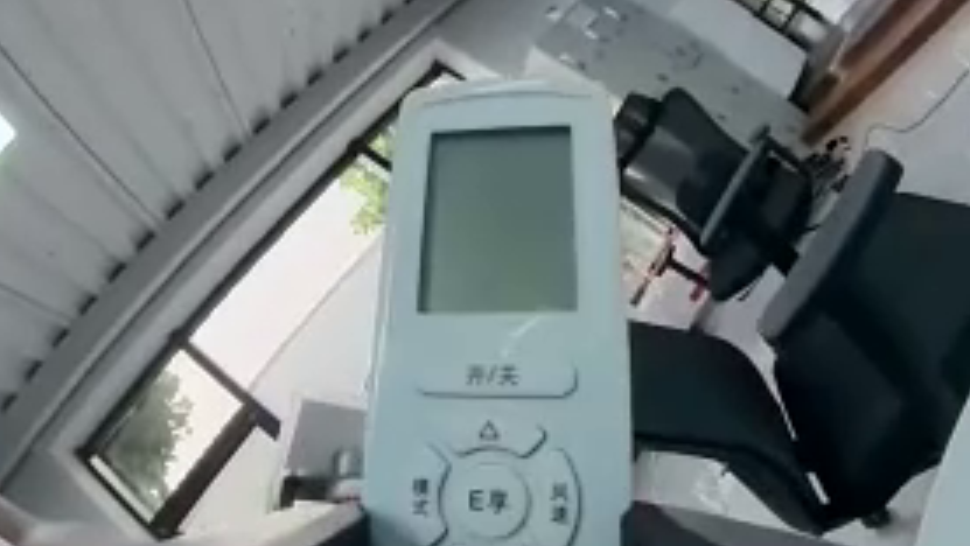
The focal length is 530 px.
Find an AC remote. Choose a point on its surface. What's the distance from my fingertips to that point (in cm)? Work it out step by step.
Where the fingertips would meet: pixel (469, 492), depth ≈ 10.7 cm
AC remote: pixel (495, 386), depth ≈ 9.9 cm
Ahead = object depth − fingertip depth = 9.9 − 10.7 = -0.8 cm
Right of the fingertips ≈ 0.6 cm
Down from the fingertips ≈ -2.6 cm
Straight-line distance = √(ahead² + right² + down²) = √((-0.8)² + 0.6² + (-2.6)²) = 2.8 cm
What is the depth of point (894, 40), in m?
2.380
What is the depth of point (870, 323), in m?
0.522
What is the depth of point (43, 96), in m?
1.683
